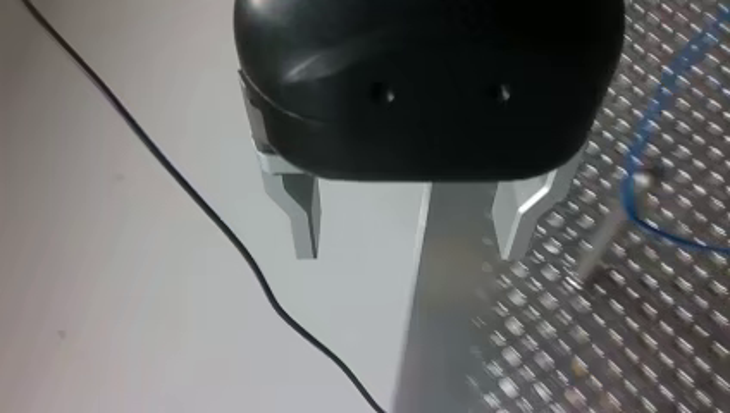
- What's the camera's distance to pixel column 338, row 267? Use a full sentence.
- The estimated depth of pixel column 338, row 267 from the camera is 39.3 cm.
- what is distance of pixel column 527, row 289 to the camera
Use a full sentence.
- Relative to the camera, pixel column 527, row 289 sits at a depth of 35.8 cm.
- Straight-line distance, pixel column 491, row 279 to pixel column 338, row 267? Use a full sentence.
- The segment joining pixel column 491, row 279 and pixel column 338, row 267 has a length of 11.2 cm.
- Need depth of pixel column 668, row 138 from the camera. Use a full sentence.
- The distance between the lens and pixel column 668, row 138 is 37.7 cm.
- If I'm looking through this camera, how far away is pixel column 491, row 279? Use a full sentence.
- The depth of pixel column 491, row 279 is 36.5 cm.
- the depth at pixel column 668, row 131? Use a full sentence.
- The distance between the camera and pixel column 668, row 131 comes out to 37.8 cm.
